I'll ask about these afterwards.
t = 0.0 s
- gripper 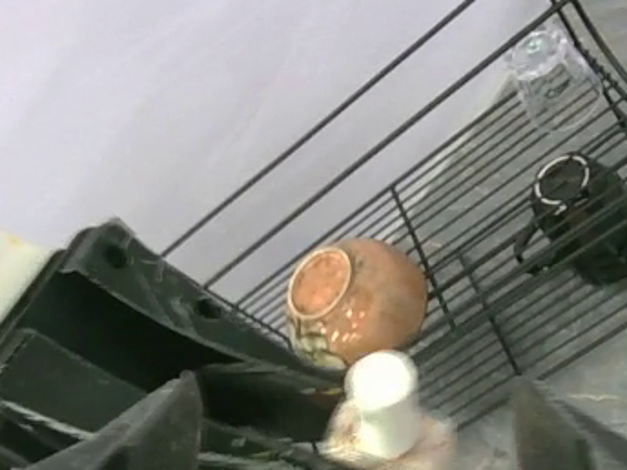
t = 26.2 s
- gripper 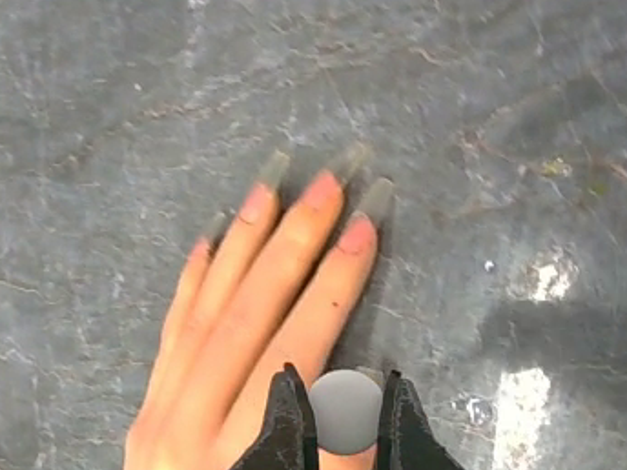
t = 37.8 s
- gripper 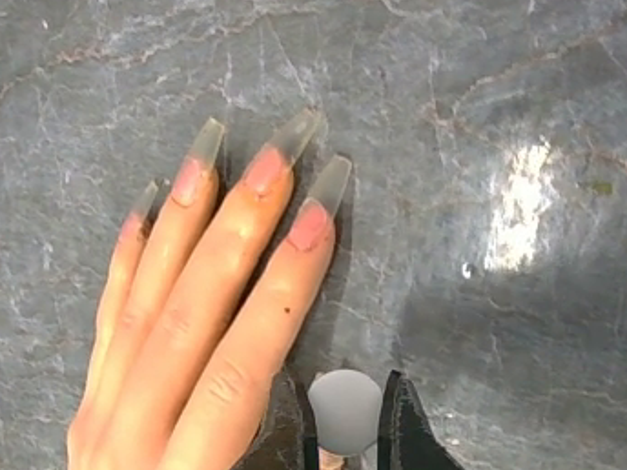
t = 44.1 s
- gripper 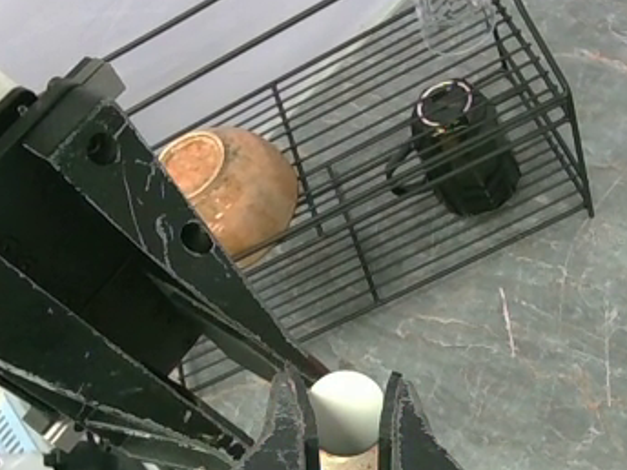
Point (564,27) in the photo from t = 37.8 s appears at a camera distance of 131 millimeters.
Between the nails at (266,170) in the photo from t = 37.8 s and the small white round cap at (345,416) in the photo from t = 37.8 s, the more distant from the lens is the nails.
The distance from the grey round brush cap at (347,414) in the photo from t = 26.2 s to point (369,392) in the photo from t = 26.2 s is 9 millimeters.
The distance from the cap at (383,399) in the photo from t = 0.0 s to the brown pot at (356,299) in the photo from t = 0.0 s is 386 millimeters.
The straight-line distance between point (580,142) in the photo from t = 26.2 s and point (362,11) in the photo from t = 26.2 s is 73 millimeters.
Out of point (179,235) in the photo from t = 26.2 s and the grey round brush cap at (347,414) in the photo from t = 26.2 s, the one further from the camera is point (179,235) in the photo from t = 26.2 s.
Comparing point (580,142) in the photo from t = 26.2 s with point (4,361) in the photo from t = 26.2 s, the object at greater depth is point (4,361) in the photo from t = 26.2 s.
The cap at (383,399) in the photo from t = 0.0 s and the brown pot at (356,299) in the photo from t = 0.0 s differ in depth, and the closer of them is the cap.
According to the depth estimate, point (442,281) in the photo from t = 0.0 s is 773 millimeters from the camera.
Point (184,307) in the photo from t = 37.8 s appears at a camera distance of 181 millimeters.
